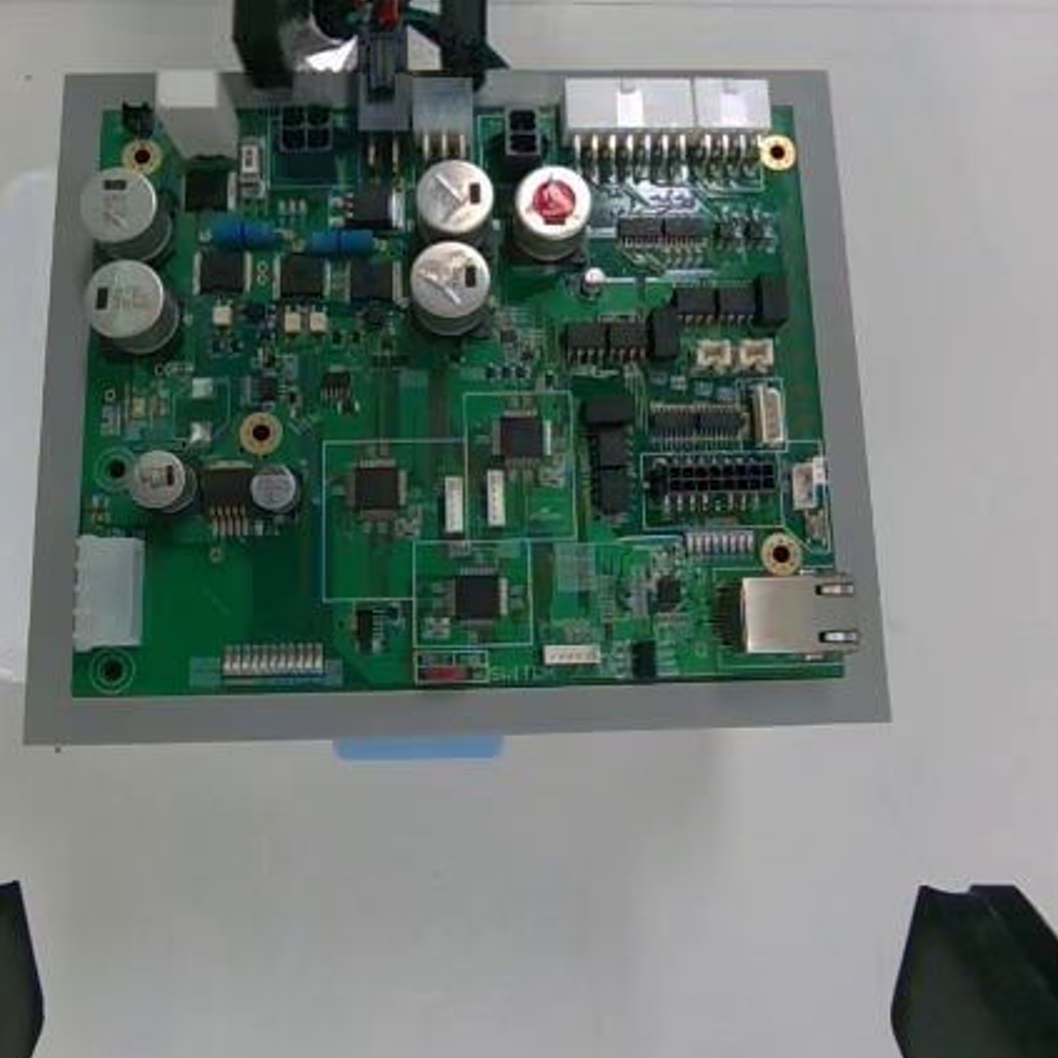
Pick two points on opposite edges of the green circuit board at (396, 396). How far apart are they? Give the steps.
Real size ~ 16.7 cm
Edges: (85, 408), (815, 380)
Apparent size = sqrt((815 - 85)**2 + (408 - 380)**2) = 731 px
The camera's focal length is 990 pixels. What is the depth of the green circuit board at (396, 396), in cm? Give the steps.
Distance from the camera = focal length * real size / apparent size = 990 * 16.7 / 731 = 22.6 cm
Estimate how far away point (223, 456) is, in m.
0.221
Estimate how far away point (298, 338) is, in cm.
22.7
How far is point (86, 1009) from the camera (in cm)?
33.4
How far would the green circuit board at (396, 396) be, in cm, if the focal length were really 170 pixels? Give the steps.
Distance from the camera = focal length * real size / apparent size = 170 * 16.7 / 731 = 3.9 cm
